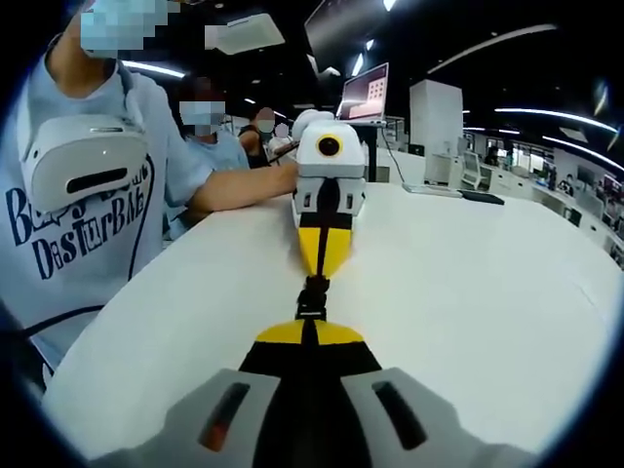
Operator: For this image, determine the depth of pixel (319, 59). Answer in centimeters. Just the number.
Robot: 79.2
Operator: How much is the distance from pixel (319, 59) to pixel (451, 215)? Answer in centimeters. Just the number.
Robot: 102.5
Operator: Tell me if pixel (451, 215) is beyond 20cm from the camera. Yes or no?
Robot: yes
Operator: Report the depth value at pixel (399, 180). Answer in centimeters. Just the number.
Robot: 180.5
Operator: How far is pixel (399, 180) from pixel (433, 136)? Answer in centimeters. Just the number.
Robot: 290.2
